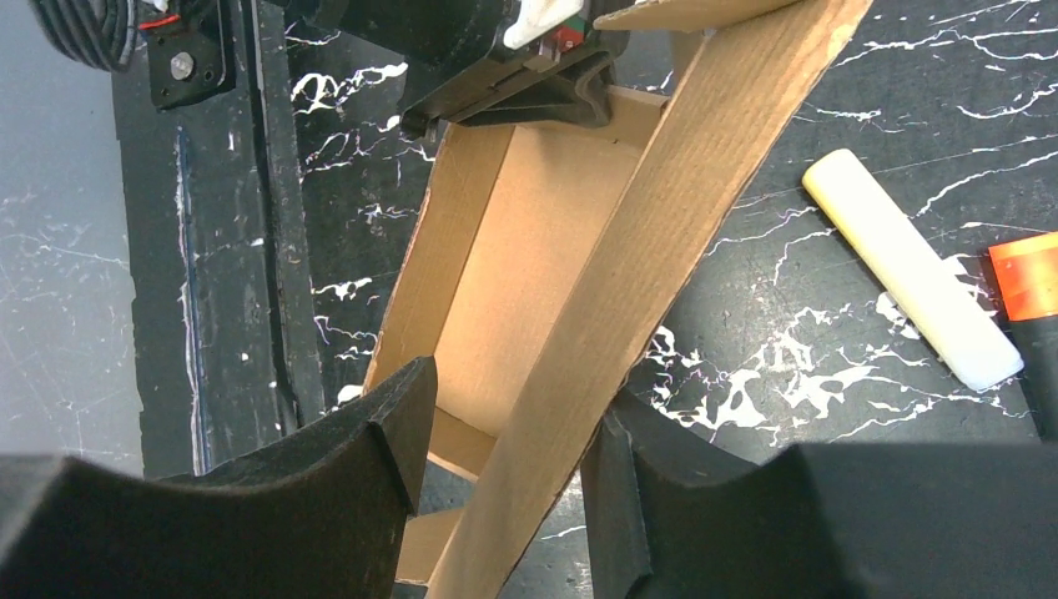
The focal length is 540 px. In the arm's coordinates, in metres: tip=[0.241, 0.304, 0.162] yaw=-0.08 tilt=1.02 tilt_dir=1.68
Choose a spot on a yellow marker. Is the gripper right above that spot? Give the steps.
Yellow marker: pixel (963, 336)
Where the gripper would land: (593, 368)
Offset right in the image ≈ 0.161 m
Offset up in the image ≈ 0.011 m
Image right, in the arm's axes = (cos(yaw), sin(yaw)) = (cos(-0.08), sin(-0.08)) = (0.997, -0.080)
Image up, in the arm's axes = (-sin(yaw), cos(yaw)) = (0.080, 0.997)
Move = offset right × image right + offset up × image up = 0.161 × (0.997, -0.080) + 0.011 × (0.080, 0.997) = (0.161, -0.002) m
Goal = tip + move = (0.241, 0.304) + (0.161, -0.002) = (0.402, 0.302) m
Length of the move = √(0.161² + (-0.002)²) = 0.161 m
Lined up (within 0.02 m)? 0.161 ≥ 0.02, so no
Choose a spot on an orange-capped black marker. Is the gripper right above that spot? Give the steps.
Orange-capped black marker: pixel (1023, 258)
Where the gripper would land: (593, 368)
Offset right in the image ≈ 0.183 m
Offset up in the image ≈ 0.042 m
Image right, in the arm's axes = (cos(yaw), sin(yaw)) = (cos(-0.08), sin(-0.08)) = (0.997, -0.080)
Image up, in the arm's axes = (-sin(yaw), cos(yaw)) = (0.080, 0.997)
Move = offset right × image right + offset up × image up = 0.183 × (0.997, -0.080) + 0.042 × (0.080, 0.997) = (0.186, 0.027) m
Goal = tip + move = (0.241, 0.304) + (0.186, 0.027) = (0.427, 0.331) m
Length of the move = √(0.186² + 0.027²) = 0.188 m
Lined up (within 0.02 m)? 0.188 ≥ 0.02, so no
